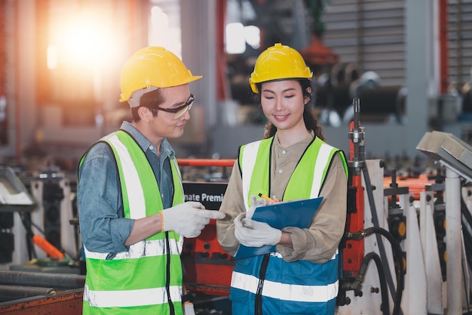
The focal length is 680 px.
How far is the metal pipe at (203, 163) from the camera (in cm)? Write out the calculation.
Edges: (177, 162), (234, 163)
Actual size ≈ 32.4 cm
Apparent size = √((234 - 177)² + (163 - 162)²) = 57 px
Distance = focal length × actual size / apparent size = 680 × 32.4 / 57 = 386.5 cm
